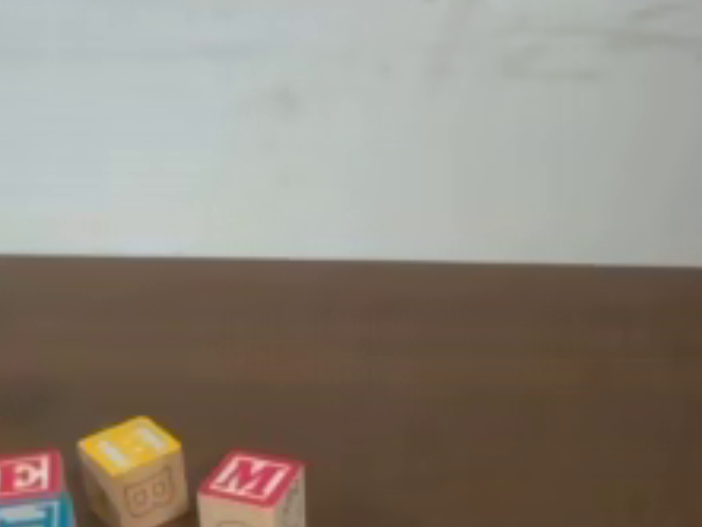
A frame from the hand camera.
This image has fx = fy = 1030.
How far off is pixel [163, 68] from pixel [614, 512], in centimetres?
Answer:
35.6 centimetres
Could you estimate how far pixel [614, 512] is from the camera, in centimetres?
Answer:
40.1 centimetres
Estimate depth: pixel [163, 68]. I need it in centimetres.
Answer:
60.0 centimetres
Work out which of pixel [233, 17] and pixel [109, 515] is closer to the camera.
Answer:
Pixel [109, 515]
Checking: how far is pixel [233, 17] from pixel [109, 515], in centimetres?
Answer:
30.3 centimetres
